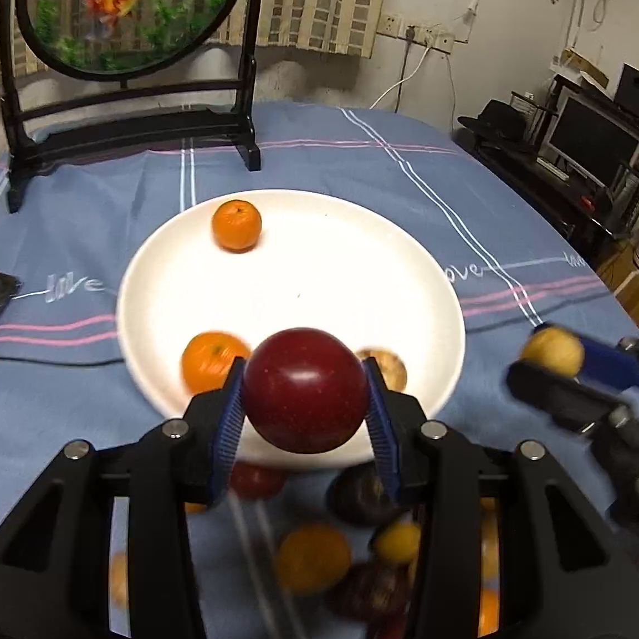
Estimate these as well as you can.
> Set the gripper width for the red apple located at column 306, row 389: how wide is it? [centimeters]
To grasp the red apple located at column 306, row 389, the gripper must open about 3.8 centimeters.
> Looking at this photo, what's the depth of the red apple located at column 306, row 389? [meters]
In this image, the depth of the red apple located at column 306, row 389 is roughly 0.087 meters.
